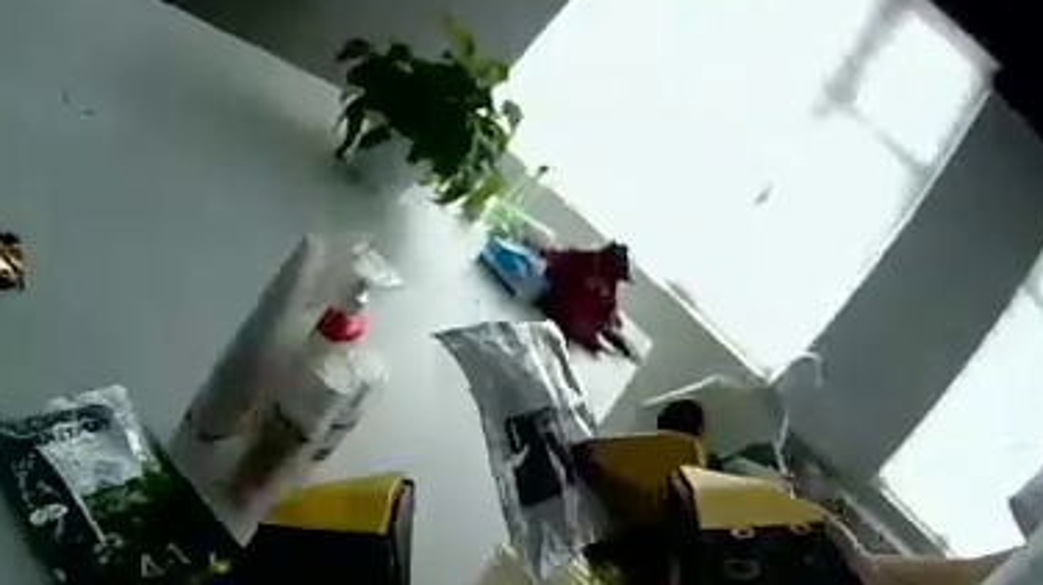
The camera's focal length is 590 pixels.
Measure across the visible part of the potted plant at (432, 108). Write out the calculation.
Actual span ≈ 34.5 cm
Opposite edges: (345, 82), (512, 133)
Span in the image = sqrt((512 - 345)^2 + (133 - 82)^2) = 175 px
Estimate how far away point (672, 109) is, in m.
2.499
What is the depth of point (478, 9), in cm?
269.9
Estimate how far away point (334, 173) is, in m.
1.001
